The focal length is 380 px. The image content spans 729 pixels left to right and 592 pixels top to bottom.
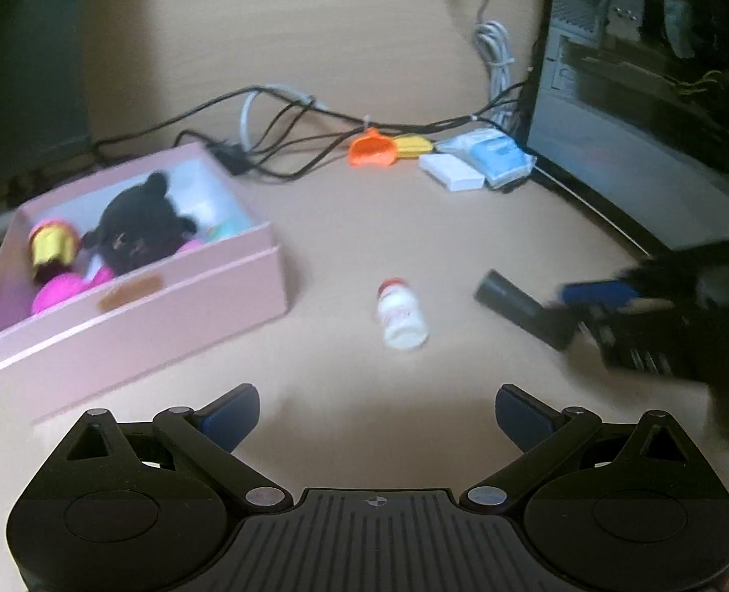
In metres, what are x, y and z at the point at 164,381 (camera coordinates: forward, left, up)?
(0.196, 0.118, -0.050)

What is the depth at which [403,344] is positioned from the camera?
0.227m

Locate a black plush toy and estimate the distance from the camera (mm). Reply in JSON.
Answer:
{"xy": [139, 229], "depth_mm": 219}

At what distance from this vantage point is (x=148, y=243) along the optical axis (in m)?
0.222

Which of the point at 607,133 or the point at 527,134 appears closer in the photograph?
the point at 607,133

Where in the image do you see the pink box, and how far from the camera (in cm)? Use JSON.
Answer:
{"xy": [138, 310], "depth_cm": 17.2}

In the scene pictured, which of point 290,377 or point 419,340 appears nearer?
point 290,377

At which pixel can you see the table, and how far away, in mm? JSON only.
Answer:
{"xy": [374, 214], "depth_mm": 352}

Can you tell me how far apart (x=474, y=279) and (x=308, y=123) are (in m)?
0.311

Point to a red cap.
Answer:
(391,283)

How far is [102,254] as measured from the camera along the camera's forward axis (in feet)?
0.683

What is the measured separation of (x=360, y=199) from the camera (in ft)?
1.230

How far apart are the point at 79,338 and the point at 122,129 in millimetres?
350

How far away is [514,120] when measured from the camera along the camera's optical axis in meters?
0.472

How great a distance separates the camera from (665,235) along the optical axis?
0.918ft

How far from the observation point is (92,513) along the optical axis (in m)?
0.044

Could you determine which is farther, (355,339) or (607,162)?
(607,162)

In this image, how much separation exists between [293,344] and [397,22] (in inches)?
16.49

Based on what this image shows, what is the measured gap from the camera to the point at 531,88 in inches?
16.30

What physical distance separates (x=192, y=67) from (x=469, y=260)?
385 millimetres

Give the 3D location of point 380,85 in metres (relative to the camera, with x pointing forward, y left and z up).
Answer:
(0.441, -0.020, 0.276)
